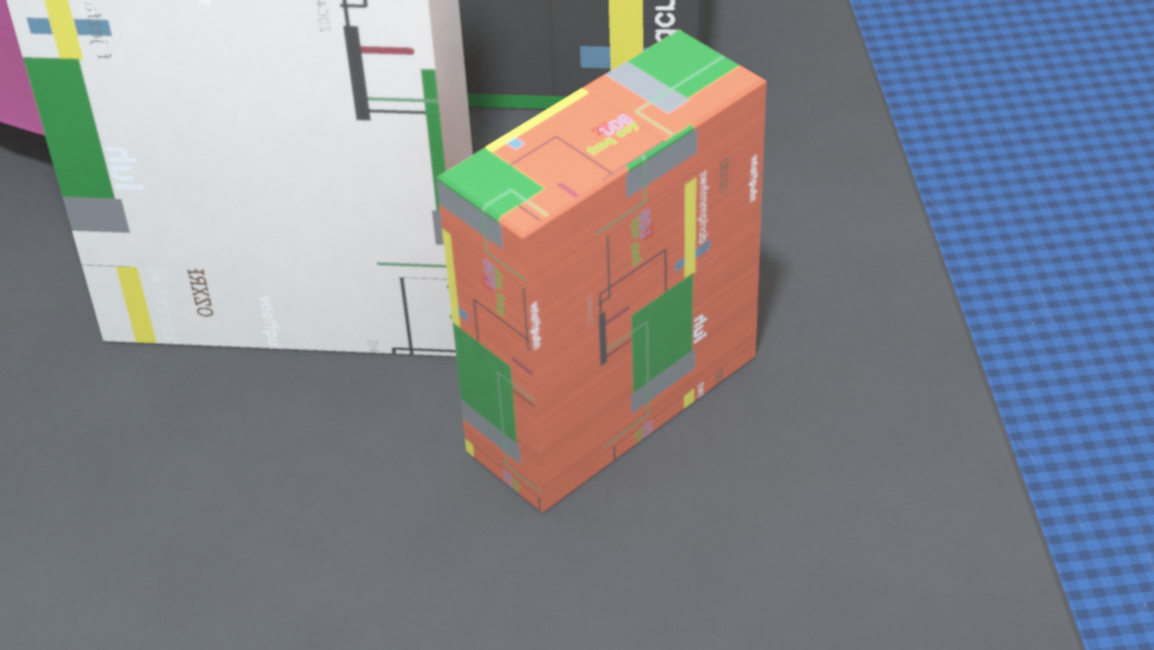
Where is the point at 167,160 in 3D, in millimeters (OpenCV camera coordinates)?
(-98, -39, 479)

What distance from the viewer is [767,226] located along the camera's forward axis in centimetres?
55.0

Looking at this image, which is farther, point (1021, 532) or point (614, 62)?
point (614, 62)

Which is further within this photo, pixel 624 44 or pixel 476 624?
pixel 624 44

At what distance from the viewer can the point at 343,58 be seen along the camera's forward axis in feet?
1.484

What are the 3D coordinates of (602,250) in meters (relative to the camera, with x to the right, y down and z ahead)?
(0.006, -0.016, 0.440)

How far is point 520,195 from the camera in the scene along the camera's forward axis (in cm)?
42.5

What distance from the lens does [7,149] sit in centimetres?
58.5

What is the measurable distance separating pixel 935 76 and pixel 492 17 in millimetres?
1253

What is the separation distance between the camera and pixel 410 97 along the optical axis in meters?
0.458

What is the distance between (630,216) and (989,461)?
4.51 inches

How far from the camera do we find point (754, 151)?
463 mm

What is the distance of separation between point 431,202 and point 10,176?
16.1 centimetres

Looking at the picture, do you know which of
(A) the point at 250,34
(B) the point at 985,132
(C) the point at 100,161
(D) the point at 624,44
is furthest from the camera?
(B) the point at 985,132

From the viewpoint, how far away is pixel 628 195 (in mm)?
436

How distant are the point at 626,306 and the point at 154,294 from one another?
0.131 meters

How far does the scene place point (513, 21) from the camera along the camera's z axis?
567mm
